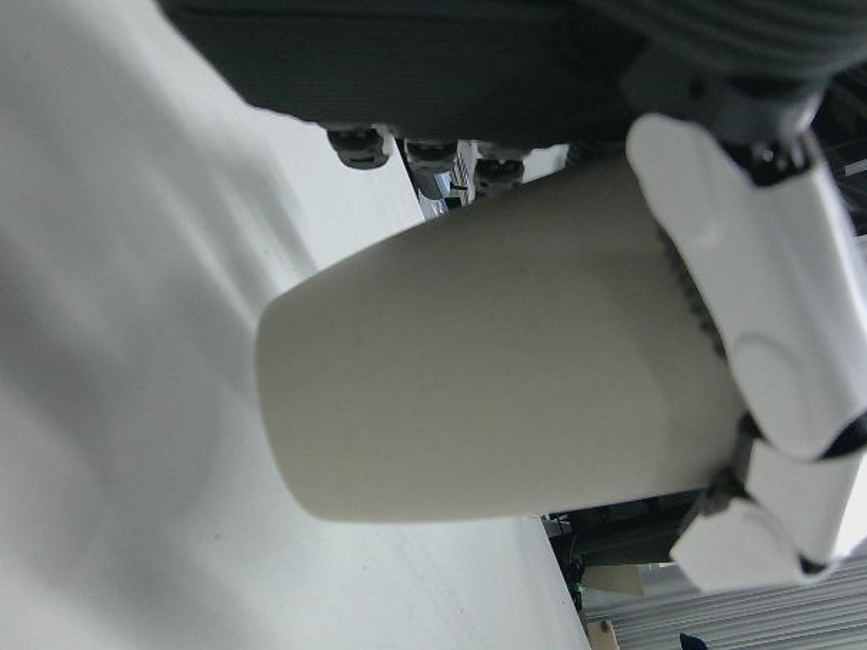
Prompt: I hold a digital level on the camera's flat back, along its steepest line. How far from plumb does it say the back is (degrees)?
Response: 11 deg

